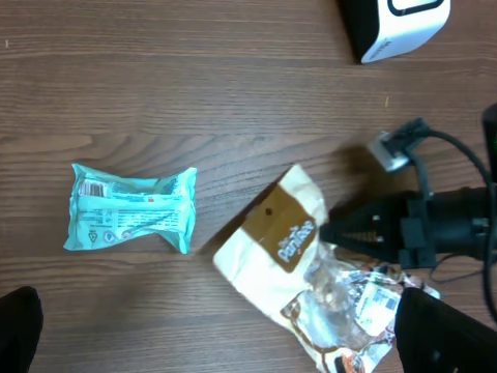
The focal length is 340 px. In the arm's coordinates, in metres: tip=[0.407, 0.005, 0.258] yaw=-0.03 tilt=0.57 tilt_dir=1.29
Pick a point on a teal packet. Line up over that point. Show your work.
Teal packet: at (130, 208)
Spot straight below the gripper: (173, 245)
Gap right in the image ≈ -0.042 m
Gap up in the image ≈ 0.035 m
Image right, in the arm's axes = (cos(yaw), sin(yaw)) = (cos(-0.03), sin(-0.03)) = (1.000, -0.030)
Image up, in the arm's axes = (-sin(yaw), cos(yaw)) = (0.030, 1.000)
Move = gap right × image right + gap up × image up = -0.042 × (1.000, -0.030) + 0.035 × (0.030, 1.000) = (-0.041, 0.036) m
Goal = tip + move = (0.407, 0.005) + (-0.041, 0.036) = (0.366, 0.041) m
Length of the move = √((-0.041)² + 0.036²) = 0.055 m
Lined up already (within 0.02 m)? 0.055 ≥ 0.02, so no
